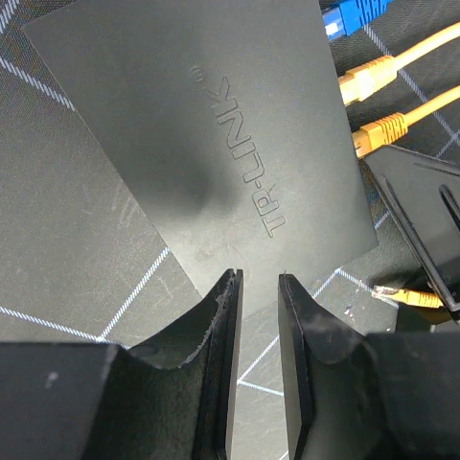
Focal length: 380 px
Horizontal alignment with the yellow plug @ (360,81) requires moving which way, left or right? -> right
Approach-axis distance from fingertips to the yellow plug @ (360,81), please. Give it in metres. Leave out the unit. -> 0.081
